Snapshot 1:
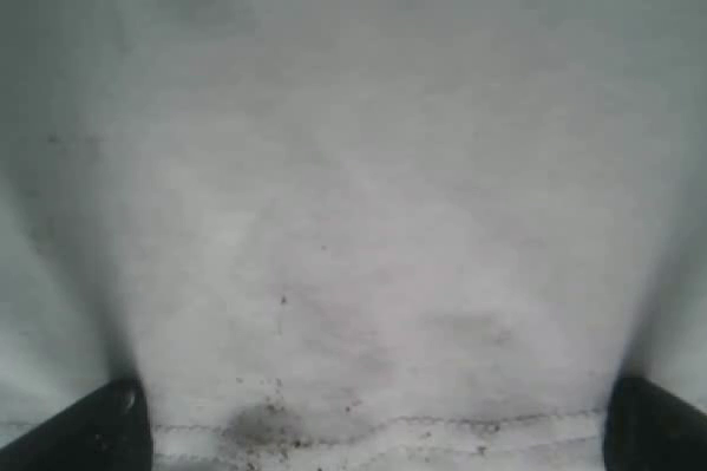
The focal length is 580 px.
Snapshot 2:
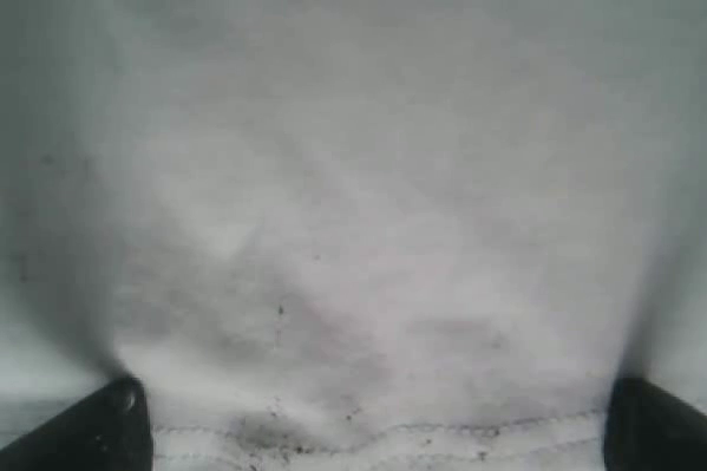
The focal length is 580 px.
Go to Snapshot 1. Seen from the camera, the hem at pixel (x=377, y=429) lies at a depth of 0.121 m.
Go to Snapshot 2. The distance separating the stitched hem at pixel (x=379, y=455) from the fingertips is 0.009 m.
